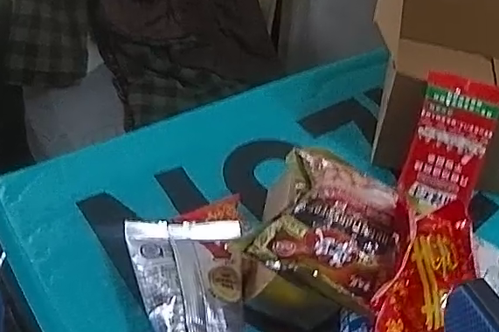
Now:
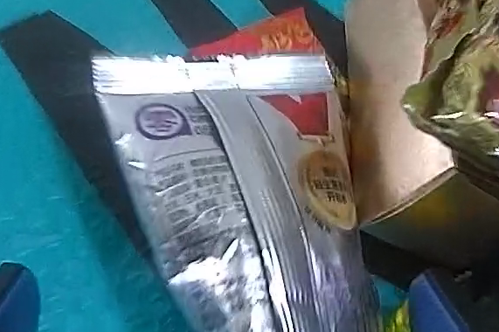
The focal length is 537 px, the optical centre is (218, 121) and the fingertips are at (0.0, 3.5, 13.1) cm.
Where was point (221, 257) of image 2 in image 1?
[168, 304]
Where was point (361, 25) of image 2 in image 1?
[270, 203]
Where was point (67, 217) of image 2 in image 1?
[109, 290]
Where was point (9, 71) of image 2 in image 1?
[84, 223]
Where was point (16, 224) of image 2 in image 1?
[84, 292]
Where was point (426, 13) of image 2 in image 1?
[292, 198]
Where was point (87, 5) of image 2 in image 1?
[127, 189]
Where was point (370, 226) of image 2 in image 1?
[248, 302]
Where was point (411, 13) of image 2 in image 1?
[285, 198]
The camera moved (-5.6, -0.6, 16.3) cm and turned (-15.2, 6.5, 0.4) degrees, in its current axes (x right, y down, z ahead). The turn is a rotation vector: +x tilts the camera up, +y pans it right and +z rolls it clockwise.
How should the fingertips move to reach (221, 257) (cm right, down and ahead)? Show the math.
Same point in image 1: (168, 304)
Lens distortion: small
With the camera's turn undone = (168, 304) rotated by (15.2, -6.5, -0.4) degrees = (110, 157)
Disparity in x = 110 - 221 = -111 px
Pixels from centre = 110 - 218 = -108 px
Depth = (focal length * move right - pixels from centre * move ahead) / disparity = (537 * (-5.6) - (-108) * 16.3) / (-111) = (-3007.2 - (-1760.4)) / (-111) = -1246.8 / (-111) = 11.2 cm
Right of the camera = (x - centre x) * depth / focal length = (221 - 218) * 11.2 / 537 = 0.1 cm
Down from the camera = (y - centre y) * depth / focal length = (257 - 121) * 11.2 / 537 = 2.8 cm
From the fingertips = (right, down, depth) - fingertips = (0.1, 2.8, 11.2) - (0.0, 3.5, 13.1) = (0.1, -0.7, -1.9) cm
If I closed now, would that point be between the fingertips? yes
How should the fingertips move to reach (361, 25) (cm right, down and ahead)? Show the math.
Same point in image 1: (270, 203)
Lens distortion: small
With the camera's turn undone = (270, 203) rotated by (15.2, -6.5, -0.4) degrees = (209, 59)
Disparity in x = 209 - 361 = -152 px
Pixels from centre = 209 - 218 = -9 px
Depth = (focal length * move right - pixels from centre * move ahead) / disparity = (537 * (-5.6) - (-9) * 16.3) / (-152) = (-3007.2 - (-146.7)) / (-152) = -2860.5 / (-152) = 18.8 cm
Right of the camera ≈ 5.2 cm
Down from the camera ≈ -3.5 cm
From the fingertips = (right, down, depth) - fingertips = (5.2, -3.5, 18.8) - (0.0, 3.5, 13.1) = (5.2, -7.0, 5.7) cm
If I closed now, would that point be between the fingertips? no
